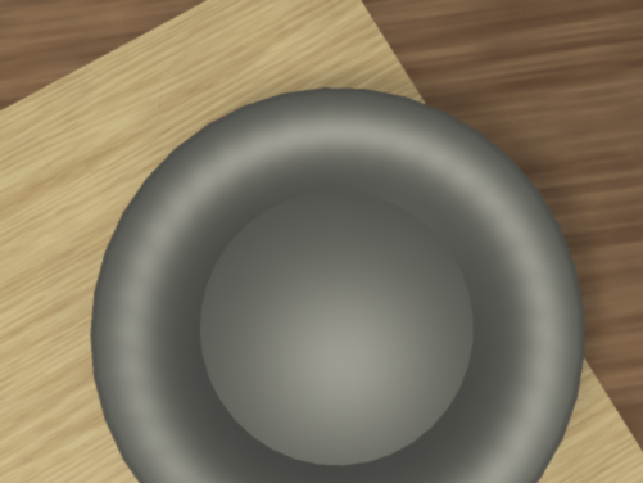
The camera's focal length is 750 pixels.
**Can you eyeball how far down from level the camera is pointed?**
80°

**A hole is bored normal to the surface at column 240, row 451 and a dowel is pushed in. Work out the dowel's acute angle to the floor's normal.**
21°

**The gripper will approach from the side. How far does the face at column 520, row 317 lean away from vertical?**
79°

